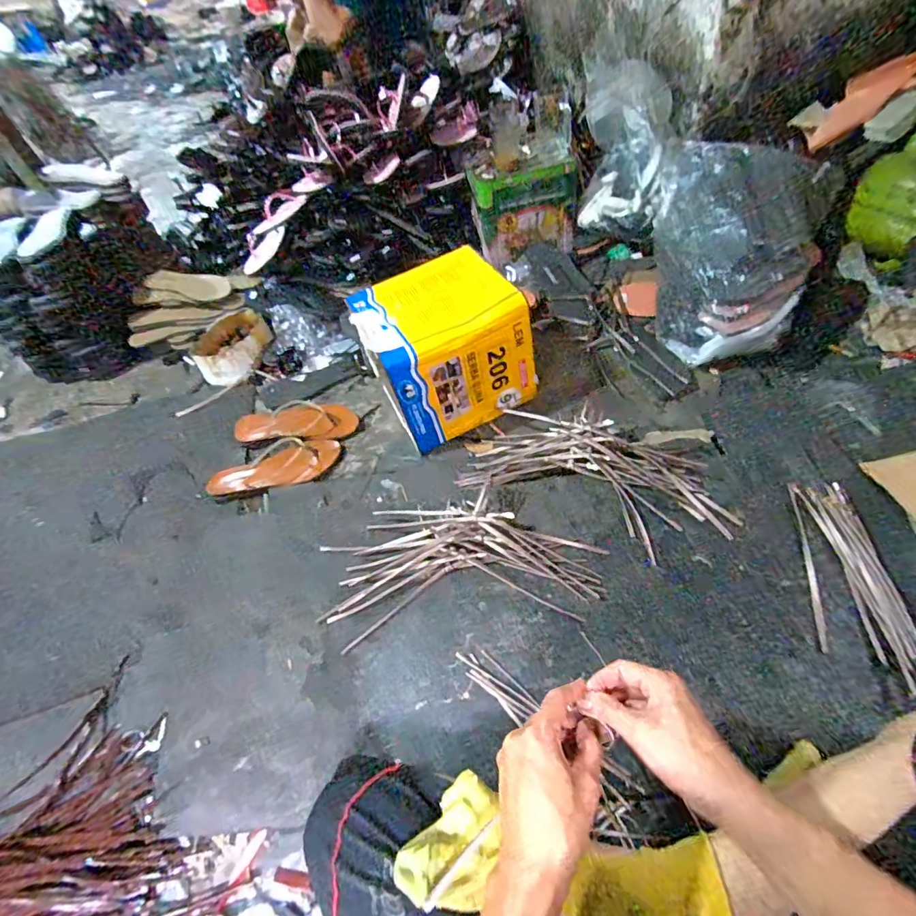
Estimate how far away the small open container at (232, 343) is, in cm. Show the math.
Endpoints: (200, 373), (268, 325)
Physical size ≈ 19.5 cm
Apparent size = sqrt((268 - 200)^2 + (373 - 325)^2) = 83 px
Focal length ≈ 480 px
Depth = focal length * physical size / apparent size = 480 * 19.5 / 83 = 112.8 cm
